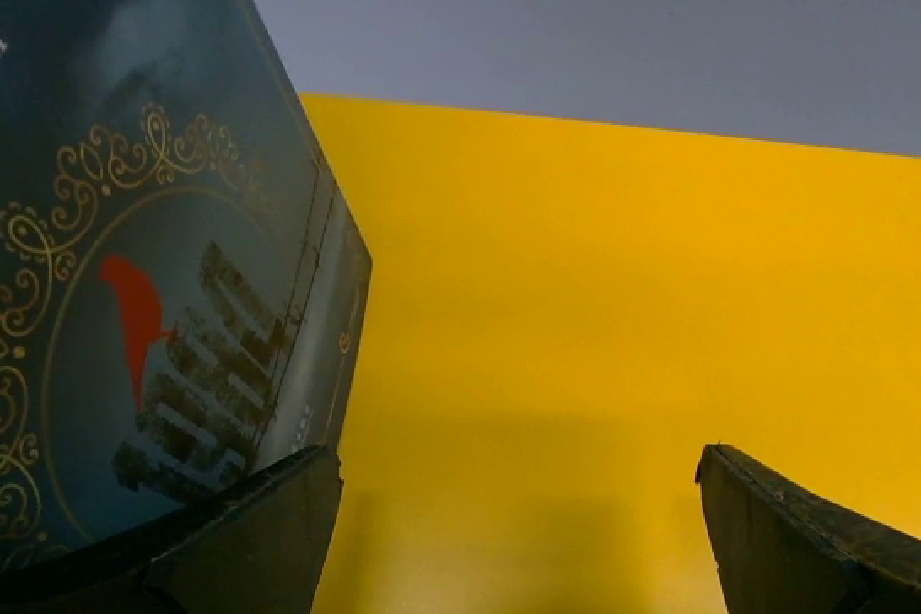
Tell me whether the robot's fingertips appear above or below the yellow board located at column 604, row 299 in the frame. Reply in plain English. In the frame, the robot's fingertips are below the yellow board located at column 604, row 299.
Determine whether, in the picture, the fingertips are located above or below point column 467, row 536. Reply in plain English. The fingertips appear above point column 467, row 536 in the picture.
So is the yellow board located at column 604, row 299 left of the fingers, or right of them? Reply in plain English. Aligning the TCP with the yellow board requires a shift to the right.
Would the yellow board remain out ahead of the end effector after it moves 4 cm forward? yes
